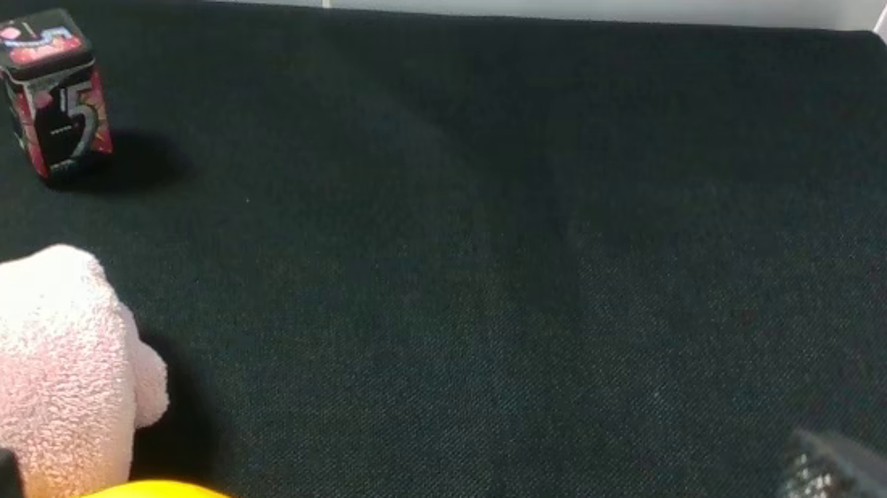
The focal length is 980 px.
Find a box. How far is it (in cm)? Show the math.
Position in the image: (42, 57)
Opposite edges: (30, 16), (79, 171)
Span in the image = √((79 - 30)² + (171 - 16)²) = 163 px
Physical span ≈ 8.3 cm
Distance = focal length · physical span / span in the image = 980 · 8.3 / 163 = 49.9 cm
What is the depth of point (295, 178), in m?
0.543
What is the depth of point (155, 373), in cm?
40.7
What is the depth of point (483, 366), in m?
0.463
